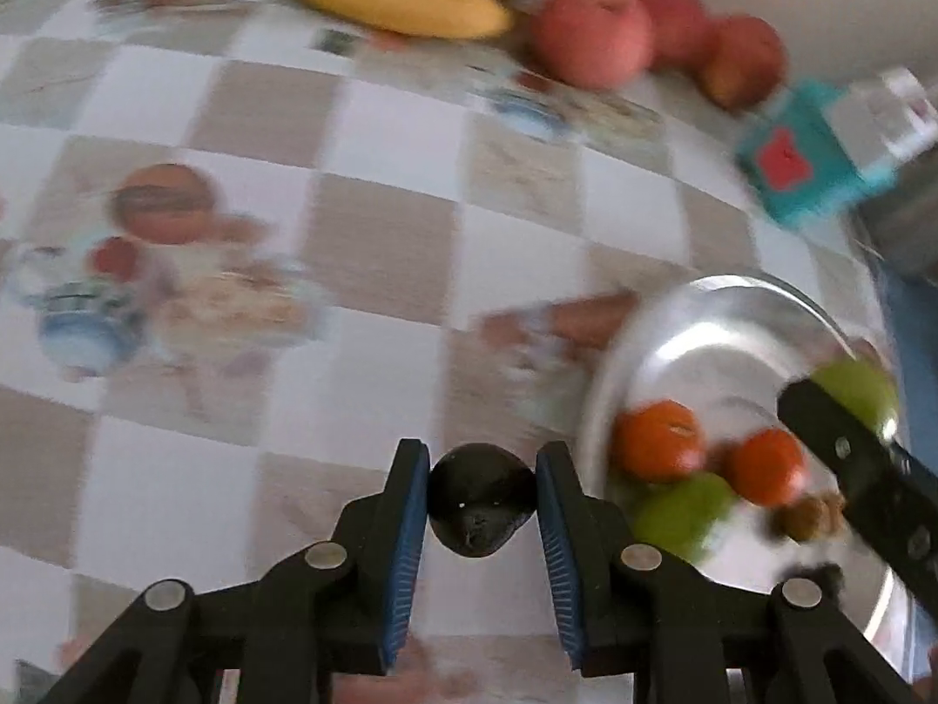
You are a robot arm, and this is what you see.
Carrying the small dark round fruit at (478, 484) to the plate at (720, 343) means a horizontal move to the right in the frame.
the depth move for the small dark round fruit at (478, 484) to reach the green fruit at (682, 516), relative to the camera, is farther
toward the plate at (720, 343), the camera-relative depth direction for the small dark round fruit at (478, 484): farther
direction to move the green fruit at (682, 516) to reach the small dark round fruit at (478, 484), left or right: left
Sliding the plate at (720, 343) over to the small dark round fruit at (478, 484) would move it in the image in this vertical direction: down.
The green fruit at (682, 516) is the target; the vertical direction the plate at (720, 343) needs to travel in the image is down.
